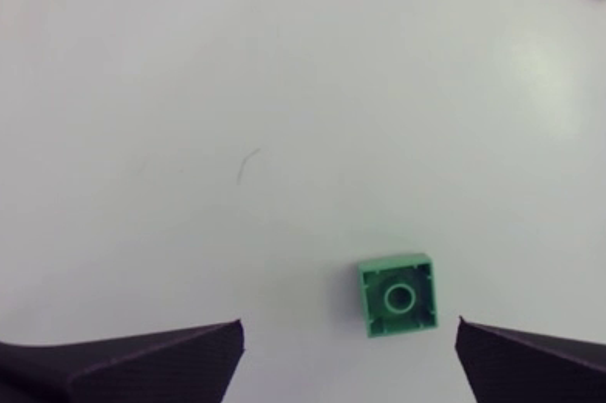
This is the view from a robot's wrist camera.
Can you estimate how wide the green brick actually is?
1.3 inches
Camera-to-green brick range?
6.1 inches
